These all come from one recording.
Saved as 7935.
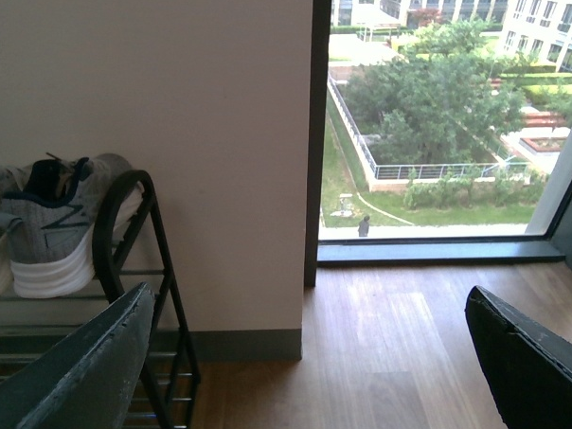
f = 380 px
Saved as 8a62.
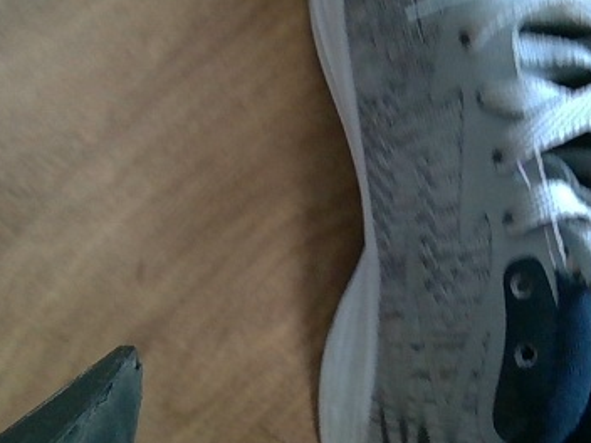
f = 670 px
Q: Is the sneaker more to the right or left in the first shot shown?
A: Left.
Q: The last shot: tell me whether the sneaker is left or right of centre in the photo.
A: Right.
